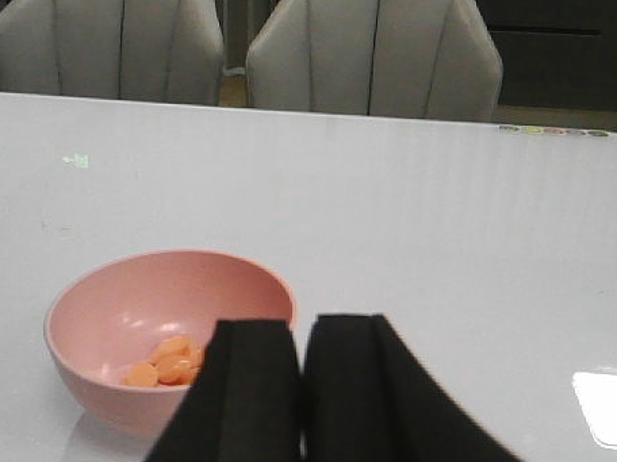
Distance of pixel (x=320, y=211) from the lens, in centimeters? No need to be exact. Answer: 64 centimeters
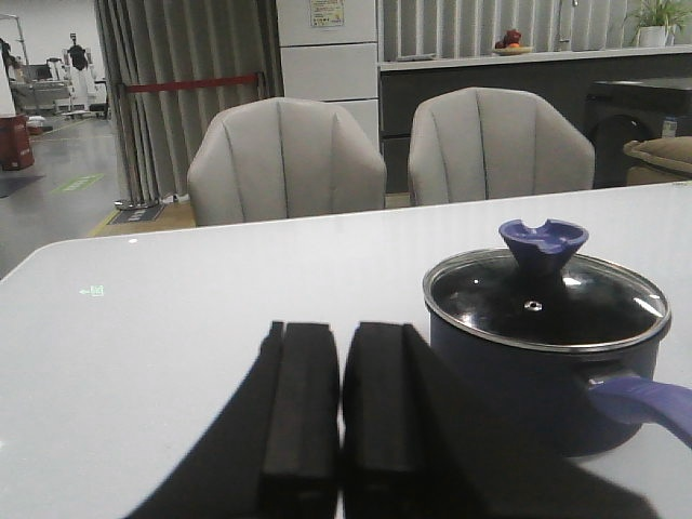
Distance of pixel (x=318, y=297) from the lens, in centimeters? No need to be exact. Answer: 61 centimeters
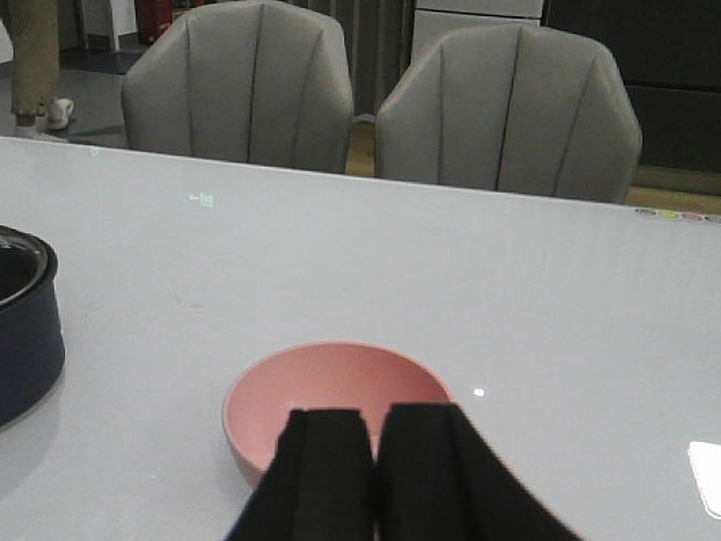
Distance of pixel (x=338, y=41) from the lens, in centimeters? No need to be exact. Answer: 137 centimeters
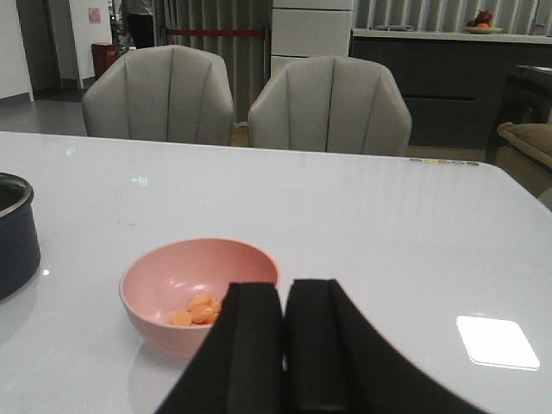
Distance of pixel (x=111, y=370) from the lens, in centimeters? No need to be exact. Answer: 35 centimeters
